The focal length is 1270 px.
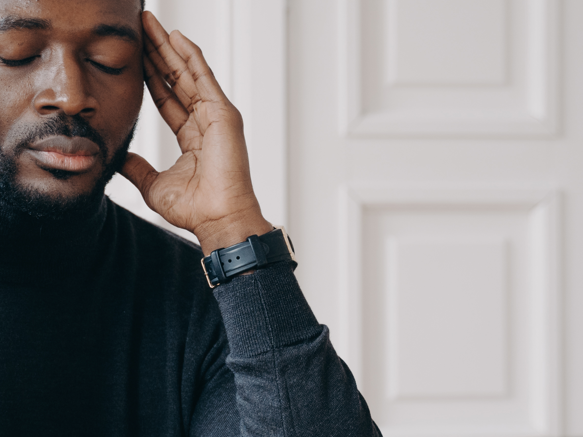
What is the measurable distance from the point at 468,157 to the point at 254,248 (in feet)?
5.28

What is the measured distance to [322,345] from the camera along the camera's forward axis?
1.12 metres

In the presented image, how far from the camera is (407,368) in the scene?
2.63 m

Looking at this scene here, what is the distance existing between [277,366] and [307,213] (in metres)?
1.53

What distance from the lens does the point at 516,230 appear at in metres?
2.74

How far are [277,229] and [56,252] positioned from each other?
0.25 m

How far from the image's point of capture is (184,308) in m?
1.35

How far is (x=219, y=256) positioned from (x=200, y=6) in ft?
4.81

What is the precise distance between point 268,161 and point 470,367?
1.95 feet

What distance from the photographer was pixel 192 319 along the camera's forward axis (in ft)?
4.40

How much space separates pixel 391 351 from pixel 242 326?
1545mm

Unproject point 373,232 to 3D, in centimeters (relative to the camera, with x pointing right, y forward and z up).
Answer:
(17, 266, -3)

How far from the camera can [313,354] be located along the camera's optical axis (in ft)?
3.63

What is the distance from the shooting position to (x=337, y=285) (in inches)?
103

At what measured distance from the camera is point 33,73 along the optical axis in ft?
3.85

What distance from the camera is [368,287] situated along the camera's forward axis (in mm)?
2635

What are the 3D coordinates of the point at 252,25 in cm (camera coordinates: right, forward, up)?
(-8, 257, 38)

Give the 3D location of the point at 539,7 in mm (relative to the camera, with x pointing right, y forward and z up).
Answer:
(504, 2758, 433)
